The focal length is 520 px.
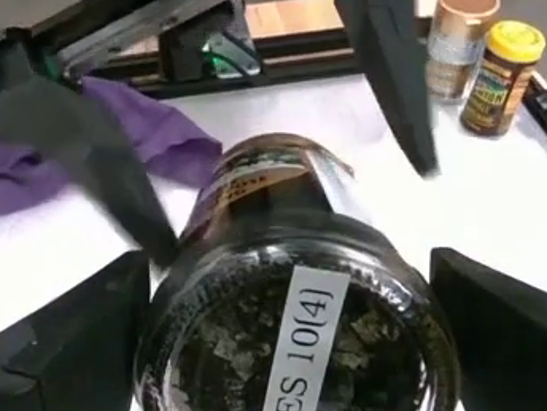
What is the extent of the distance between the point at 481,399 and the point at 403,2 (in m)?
0.103

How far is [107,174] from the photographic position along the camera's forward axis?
5.61 inches

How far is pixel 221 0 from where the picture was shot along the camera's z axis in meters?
0.157

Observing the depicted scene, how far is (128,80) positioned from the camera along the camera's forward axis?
60.4 cm

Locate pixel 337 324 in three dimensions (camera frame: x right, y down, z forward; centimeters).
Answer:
(1.0, 1.8, 8.2)

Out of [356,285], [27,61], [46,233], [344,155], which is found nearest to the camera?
[356,285]

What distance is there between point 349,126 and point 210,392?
503 millimetres

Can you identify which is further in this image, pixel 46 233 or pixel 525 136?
pixel 525 136

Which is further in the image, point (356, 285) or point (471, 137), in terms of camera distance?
point (471, 137)

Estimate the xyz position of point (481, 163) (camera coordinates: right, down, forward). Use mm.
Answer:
(208, -43, 529)

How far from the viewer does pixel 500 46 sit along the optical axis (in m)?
0.481

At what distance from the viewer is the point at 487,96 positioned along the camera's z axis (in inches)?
20.42

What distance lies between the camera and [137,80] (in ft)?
1.980

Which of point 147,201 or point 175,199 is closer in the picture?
point 147,201

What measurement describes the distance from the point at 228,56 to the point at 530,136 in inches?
13.43

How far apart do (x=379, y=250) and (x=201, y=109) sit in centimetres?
52.5

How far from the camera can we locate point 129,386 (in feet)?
0.292

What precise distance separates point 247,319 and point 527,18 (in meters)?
2.548

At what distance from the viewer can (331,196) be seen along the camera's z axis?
10.5 centimetres

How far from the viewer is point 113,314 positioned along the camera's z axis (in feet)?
0.264

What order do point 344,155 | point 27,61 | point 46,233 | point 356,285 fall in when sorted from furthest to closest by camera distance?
point 344,155
point 46,233
point 27,61
point 356,285

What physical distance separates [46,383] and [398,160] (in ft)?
1.650

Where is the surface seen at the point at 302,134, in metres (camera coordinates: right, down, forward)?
(0.031, -0.077, 0.560)
